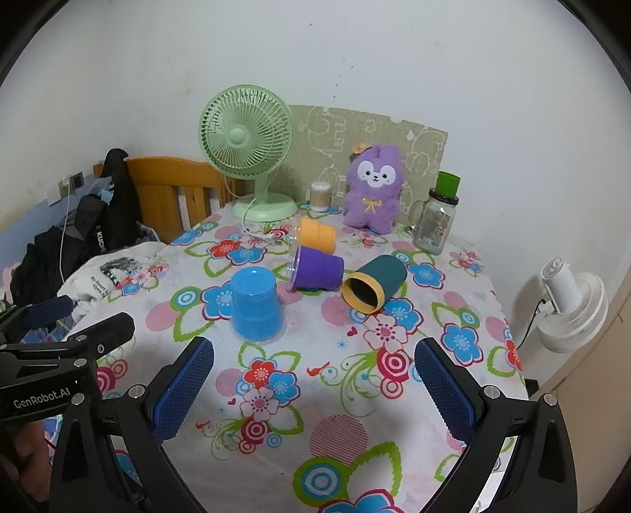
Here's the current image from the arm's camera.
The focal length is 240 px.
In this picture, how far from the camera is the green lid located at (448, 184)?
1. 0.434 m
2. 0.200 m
1.
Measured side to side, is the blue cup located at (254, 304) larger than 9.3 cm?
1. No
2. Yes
1.
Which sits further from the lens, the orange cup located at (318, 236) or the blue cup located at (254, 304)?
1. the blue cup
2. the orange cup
2.
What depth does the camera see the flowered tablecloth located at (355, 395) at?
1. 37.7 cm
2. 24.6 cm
2.
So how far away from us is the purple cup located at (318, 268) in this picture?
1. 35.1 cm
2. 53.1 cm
1.
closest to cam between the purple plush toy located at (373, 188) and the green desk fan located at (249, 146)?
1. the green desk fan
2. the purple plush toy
1.
